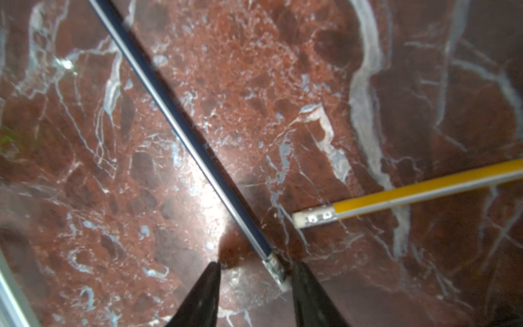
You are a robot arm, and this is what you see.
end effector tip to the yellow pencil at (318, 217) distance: 4.1 cm.
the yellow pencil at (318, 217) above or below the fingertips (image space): Above.
